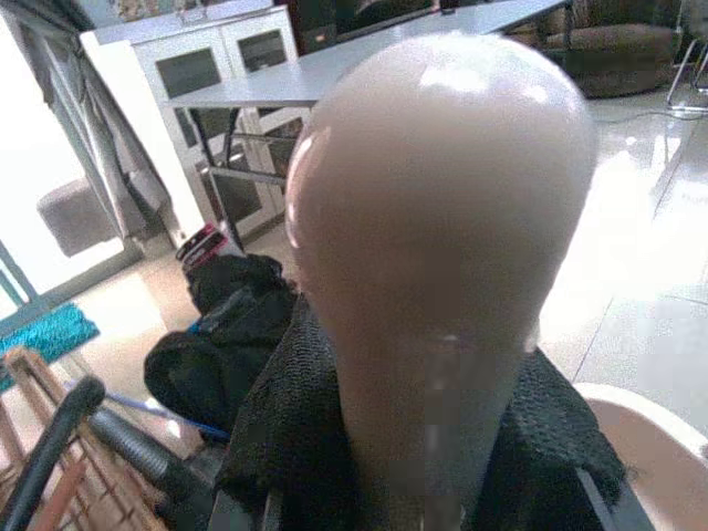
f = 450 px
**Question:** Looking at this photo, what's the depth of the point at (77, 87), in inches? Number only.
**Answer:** 59.7

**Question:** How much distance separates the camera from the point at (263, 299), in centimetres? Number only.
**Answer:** 105.7

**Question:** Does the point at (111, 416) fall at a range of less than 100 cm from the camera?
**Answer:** Yes.

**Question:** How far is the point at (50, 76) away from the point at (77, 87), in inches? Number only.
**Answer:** 3.3

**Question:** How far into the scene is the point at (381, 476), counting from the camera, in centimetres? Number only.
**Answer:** 6.1

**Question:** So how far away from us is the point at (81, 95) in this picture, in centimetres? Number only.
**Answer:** 152.3

